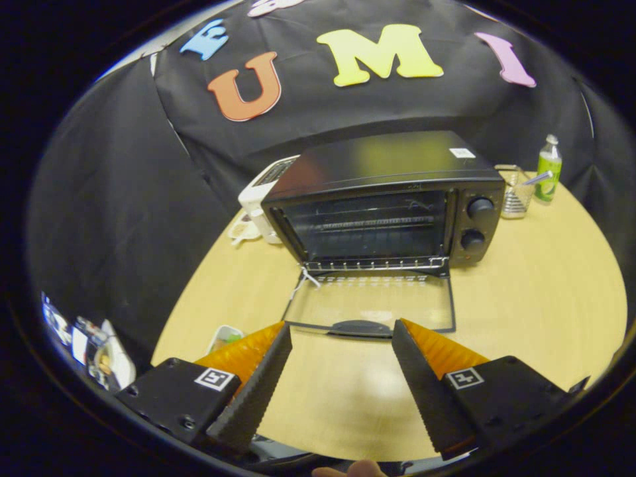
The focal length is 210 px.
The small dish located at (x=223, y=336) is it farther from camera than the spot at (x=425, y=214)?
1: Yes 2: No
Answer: 2: No
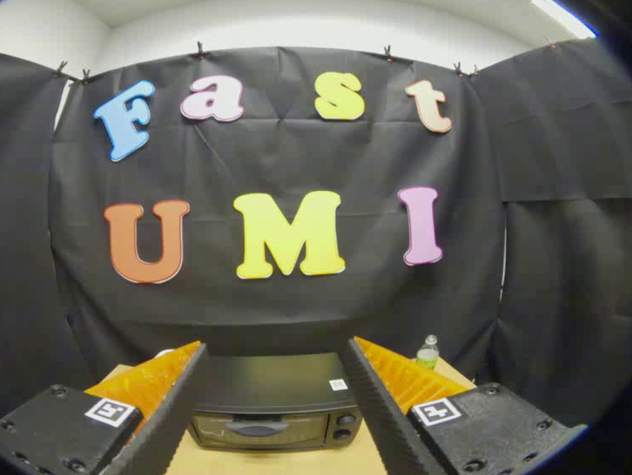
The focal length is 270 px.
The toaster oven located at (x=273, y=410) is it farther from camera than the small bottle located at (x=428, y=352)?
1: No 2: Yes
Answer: 1: No
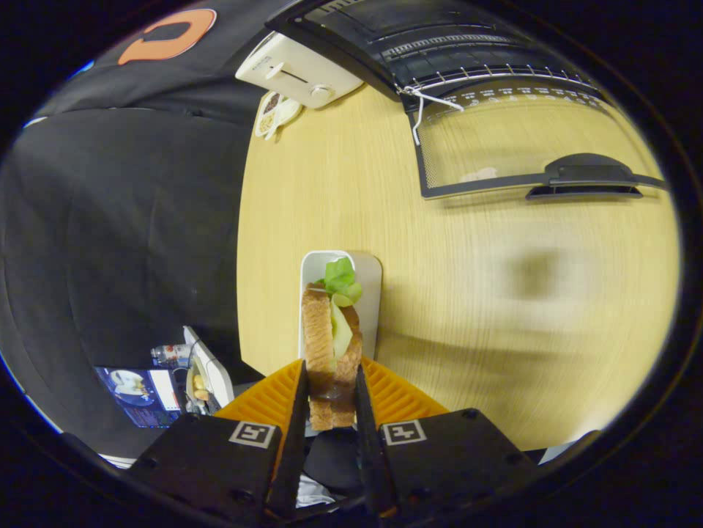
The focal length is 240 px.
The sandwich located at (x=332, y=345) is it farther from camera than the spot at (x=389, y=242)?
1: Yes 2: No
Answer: 2: No
